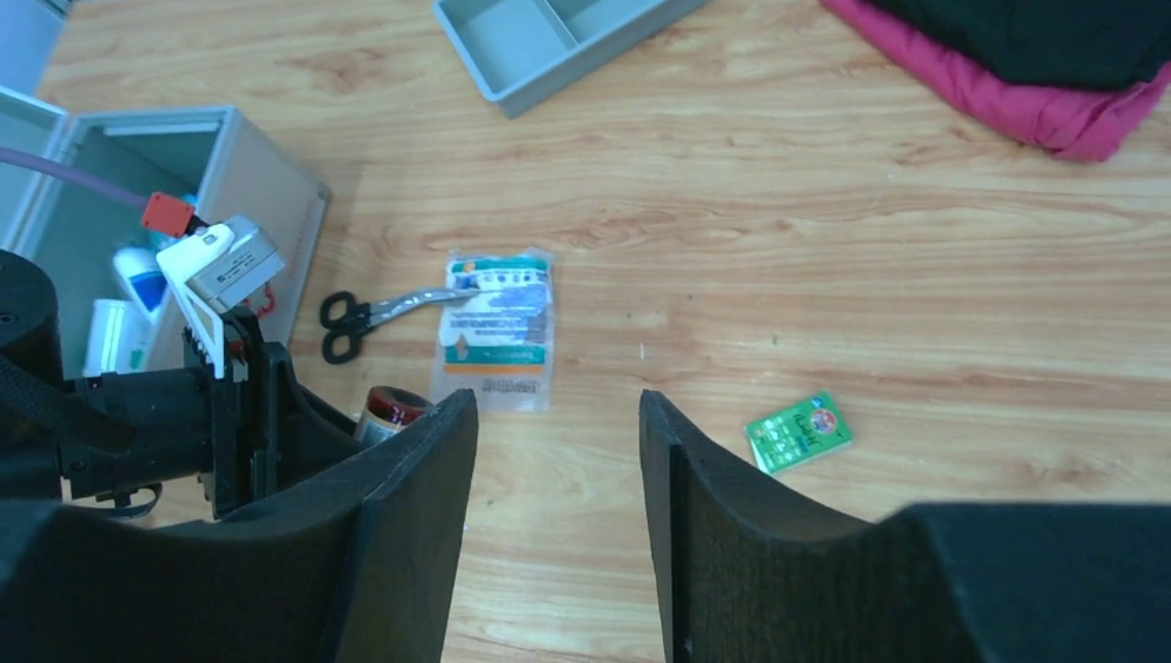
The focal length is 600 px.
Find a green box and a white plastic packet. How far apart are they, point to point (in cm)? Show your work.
Green box: pixel (802, 431), depth: about 36.7 cm
White plastic packet: pixel (493, 341), depth: about 45.1 cm
Gap in the image plane: about 21.1 cm
Depth gap = 45.1 - 36.7 = 8.4 cm
Total distance = sqrt(gap in the image plane^2 + depth gap^2) = sqrt(21.1^2 + 8.4^2) = 22.7 cm
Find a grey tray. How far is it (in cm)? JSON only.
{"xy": [530, 42], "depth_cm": 54.1}
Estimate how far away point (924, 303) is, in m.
0.393
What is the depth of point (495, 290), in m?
0.452
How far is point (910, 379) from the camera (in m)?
0.380
